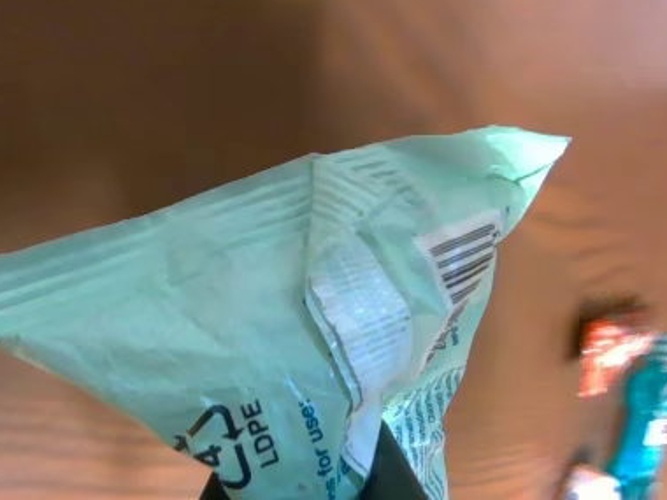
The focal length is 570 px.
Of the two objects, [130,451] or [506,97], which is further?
[506,97]

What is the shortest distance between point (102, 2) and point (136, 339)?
0.101 meters

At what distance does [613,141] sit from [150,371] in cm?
40.8

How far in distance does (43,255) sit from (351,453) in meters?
0.043

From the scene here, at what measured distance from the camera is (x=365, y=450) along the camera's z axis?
68 millimetres

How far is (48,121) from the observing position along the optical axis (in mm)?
128

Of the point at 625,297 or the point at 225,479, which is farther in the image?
the point at 625,297

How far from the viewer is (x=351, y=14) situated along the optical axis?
194 mm

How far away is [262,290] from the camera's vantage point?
73mm

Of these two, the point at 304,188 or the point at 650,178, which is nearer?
the point at 304,188

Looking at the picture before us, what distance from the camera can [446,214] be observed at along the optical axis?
0.092 m

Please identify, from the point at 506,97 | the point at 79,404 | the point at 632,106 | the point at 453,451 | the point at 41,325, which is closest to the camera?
the point at 41,325

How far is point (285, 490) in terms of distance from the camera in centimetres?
6.9

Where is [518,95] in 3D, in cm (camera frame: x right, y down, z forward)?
(9.1, -7.7, 29.2)

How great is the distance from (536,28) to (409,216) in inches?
9.68

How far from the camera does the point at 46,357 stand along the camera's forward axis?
0.063m

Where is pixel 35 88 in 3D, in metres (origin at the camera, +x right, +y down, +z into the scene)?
(-0.067, -0.037, 0.125)

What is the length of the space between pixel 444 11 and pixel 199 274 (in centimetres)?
19.8

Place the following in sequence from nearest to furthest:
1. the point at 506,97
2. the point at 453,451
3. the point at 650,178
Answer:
the point at 506,97 → the point at 453,451 → the point at 650,178

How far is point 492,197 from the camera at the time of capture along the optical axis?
0.099 meters

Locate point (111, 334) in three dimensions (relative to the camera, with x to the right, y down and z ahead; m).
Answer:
(-0.026, 0.010, 0.065)

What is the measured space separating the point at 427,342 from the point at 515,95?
0.237m

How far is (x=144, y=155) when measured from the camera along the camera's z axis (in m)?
0.148
